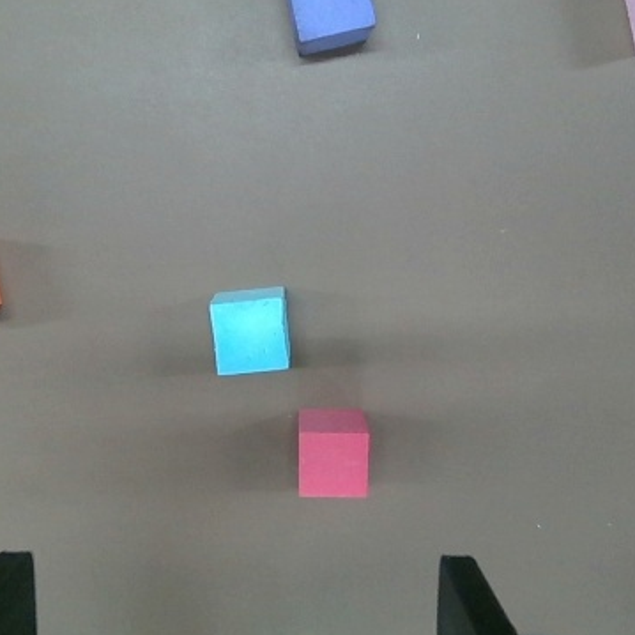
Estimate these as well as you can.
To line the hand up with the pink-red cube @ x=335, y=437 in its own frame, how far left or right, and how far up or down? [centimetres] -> Shift 5.3 centimetres right and 7.7 centimetres down.
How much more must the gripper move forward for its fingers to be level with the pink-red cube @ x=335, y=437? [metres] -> About 0.399 metres, forward only.
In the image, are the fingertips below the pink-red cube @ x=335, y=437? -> Yes.
